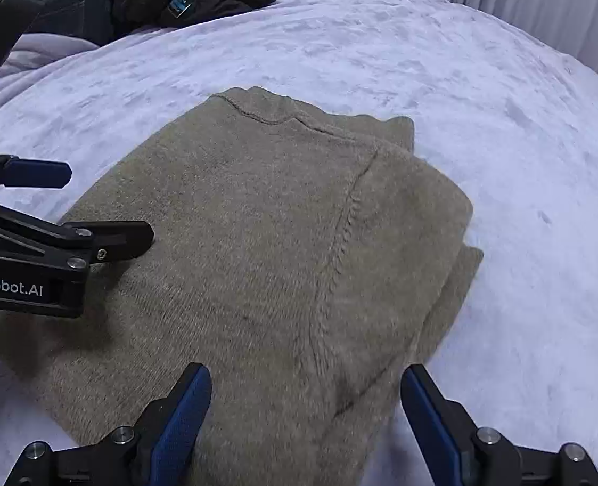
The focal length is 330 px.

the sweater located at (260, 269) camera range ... 14.9 centimetres
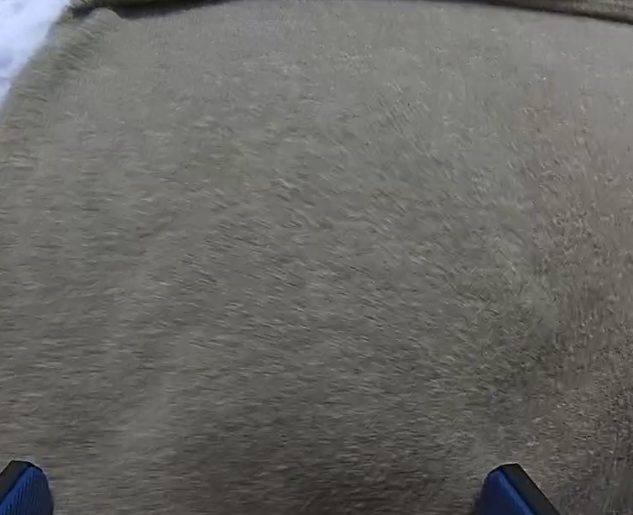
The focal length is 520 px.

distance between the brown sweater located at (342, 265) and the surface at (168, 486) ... 6.4 centimetres
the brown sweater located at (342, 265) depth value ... 12.3 centimetres
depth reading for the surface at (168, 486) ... 10.0 centimetres
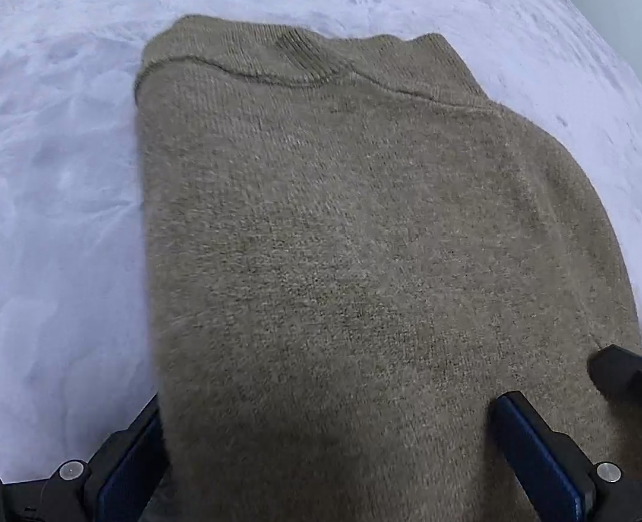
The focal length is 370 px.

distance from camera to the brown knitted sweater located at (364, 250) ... 11.1 centimetres
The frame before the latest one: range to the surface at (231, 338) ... 11.2 centimetres
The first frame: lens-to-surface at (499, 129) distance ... 28.9 centimetres
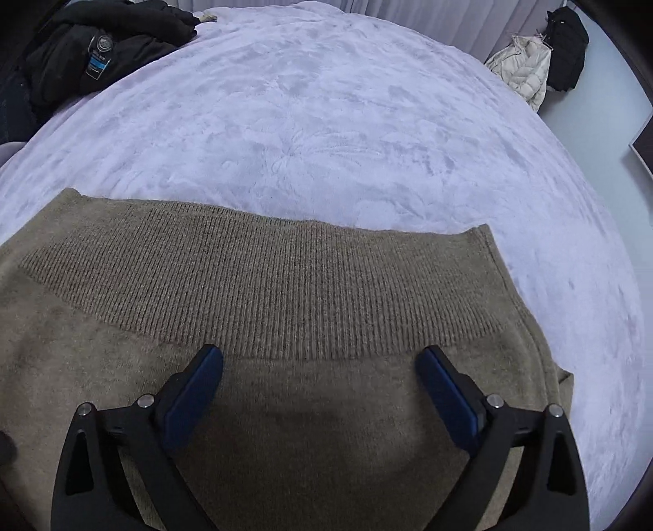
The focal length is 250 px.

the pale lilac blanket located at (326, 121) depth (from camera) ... 18.0 centimetres
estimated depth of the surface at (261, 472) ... 7.8 centimetres
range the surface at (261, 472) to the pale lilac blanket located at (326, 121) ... 23.4 centimetres
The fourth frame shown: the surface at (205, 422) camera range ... 8.5 centimetres
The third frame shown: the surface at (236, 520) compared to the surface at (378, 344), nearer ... the surface at (236, 520)
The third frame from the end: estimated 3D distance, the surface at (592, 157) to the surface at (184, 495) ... 15.5 centimetres
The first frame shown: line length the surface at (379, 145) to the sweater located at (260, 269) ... 12.1 centimetres
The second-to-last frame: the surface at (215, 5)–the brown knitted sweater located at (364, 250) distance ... 17.2 centimetres
